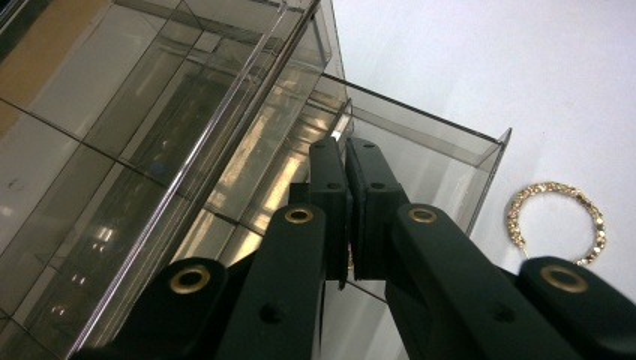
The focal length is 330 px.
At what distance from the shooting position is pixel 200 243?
0.101 m

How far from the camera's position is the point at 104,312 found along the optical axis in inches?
3.24

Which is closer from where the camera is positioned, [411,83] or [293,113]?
[293,113]

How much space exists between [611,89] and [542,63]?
37 millimetres

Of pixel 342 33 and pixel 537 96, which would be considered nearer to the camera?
pixel 537 96

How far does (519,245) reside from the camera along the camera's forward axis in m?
0.164

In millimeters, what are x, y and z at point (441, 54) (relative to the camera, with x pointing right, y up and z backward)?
(80, 81, -209)

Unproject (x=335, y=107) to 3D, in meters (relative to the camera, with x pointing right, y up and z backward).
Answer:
(0.008, 0.036, -0.160)

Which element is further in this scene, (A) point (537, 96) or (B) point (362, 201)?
(A) point (537, 96)

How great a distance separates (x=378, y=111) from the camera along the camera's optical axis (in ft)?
0.464

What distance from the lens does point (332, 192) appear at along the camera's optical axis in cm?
8.5

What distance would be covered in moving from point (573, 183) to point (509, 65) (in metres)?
0.080

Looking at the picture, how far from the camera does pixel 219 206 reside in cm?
10.4

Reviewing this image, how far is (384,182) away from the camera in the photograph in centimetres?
8.8

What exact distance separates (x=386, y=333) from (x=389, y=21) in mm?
198

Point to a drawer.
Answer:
(420, 150)

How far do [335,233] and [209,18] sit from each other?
0.109 metres

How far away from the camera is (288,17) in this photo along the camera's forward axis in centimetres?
10.2
